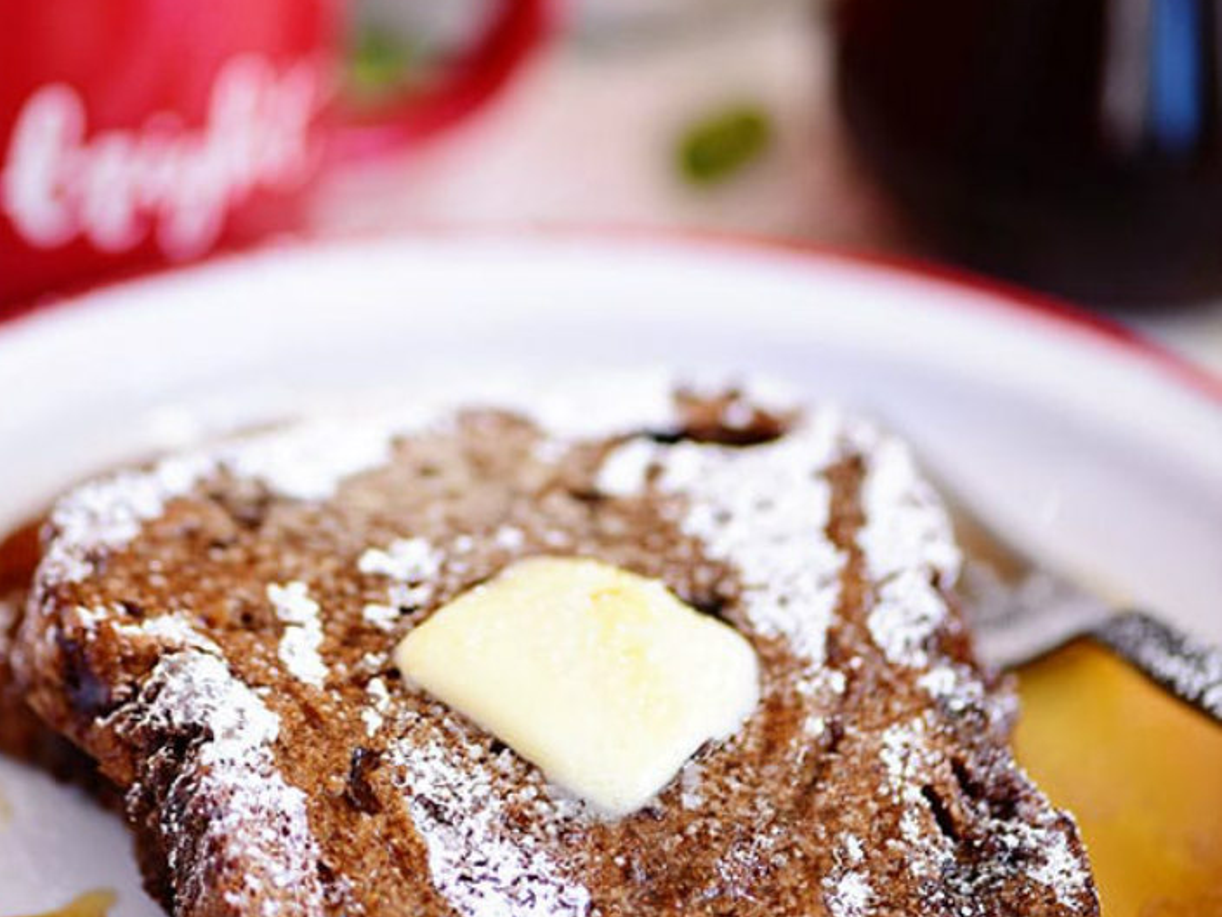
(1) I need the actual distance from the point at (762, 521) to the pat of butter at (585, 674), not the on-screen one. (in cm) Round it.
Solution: roughly 5 cm
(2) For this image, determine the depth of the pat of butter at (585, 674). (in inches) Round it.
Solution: roughly 15 in
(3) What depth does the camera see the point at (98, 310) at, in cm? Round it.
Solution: roughly 47 cm
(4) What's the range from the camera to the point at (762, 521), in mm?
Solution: roughly 430 mm
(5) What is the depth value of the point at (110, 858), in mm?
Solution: roughly 402 mm
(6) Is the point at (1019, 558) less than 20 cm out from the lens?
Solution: no
